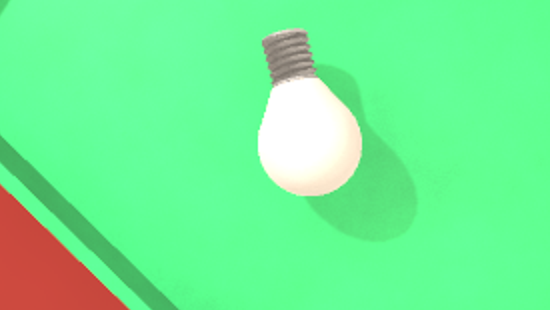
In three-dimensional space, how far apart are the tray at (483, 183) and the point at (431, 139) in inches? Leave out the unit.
1
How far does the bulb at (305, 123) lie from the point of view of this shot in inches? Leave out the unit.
7
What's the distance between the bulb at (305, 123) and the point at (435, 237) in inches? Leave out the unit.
3
